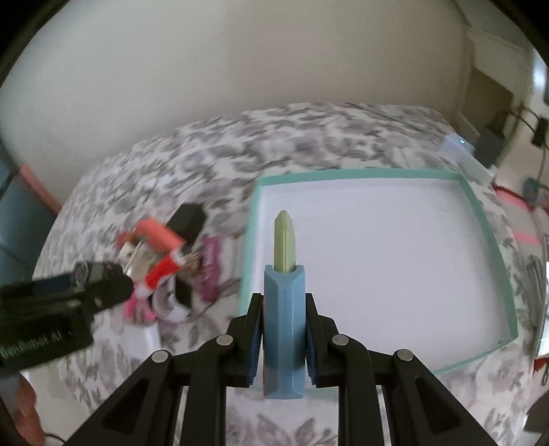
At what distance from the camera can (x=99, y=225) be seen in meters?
0.364

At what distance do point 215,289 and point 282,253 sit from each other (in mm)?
149

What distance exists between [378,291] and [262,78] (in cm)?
50.8

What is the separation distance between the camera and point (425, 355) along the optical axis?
0.133 metres

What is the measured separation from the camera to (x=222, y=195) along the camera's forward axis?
0.311m

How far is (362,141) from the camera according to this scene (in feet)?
1.014

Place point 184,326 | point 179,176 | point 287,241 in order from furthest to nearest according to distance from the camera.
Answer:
point 179,176, point 184,326, point 287,241

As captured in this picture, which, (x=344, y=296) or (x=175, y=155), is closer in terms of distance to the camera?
(x=344, y=296)

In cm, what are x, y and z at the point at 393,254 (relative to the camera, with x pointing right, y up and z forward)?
(12.7, -3.1, 20.2)

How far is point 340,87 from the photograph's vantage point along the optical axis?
1.404 feet

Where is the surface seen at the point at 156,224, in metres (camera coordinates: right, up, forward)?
(-0.146, 0.000, 0.239)

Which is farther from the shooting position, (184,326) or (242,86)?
(242,86)

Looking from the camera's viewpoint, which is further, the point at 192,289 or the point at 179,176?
the point at 179,176

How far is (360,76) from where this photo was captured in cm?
39.5

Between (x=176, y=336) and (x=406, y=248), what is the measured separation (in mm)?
276

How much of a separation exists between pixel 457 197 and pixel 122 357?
512 millimetres

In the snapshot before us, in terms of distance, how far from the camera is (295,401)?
141 millimetres

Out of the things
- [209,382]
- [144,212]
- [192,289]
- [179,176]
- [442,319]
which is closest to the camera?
[209,382]

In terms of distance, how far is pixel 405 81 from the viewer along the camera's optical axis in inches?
14.51

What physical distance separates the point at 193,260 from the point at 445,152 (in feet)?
1.453

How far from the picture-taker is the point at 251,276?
20.3cm

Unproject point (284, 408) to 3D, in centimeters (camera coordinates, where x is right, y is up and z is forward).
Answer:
(0.8, -16.4, 13.8)

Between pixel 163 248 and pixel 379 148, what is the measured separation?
0.347m
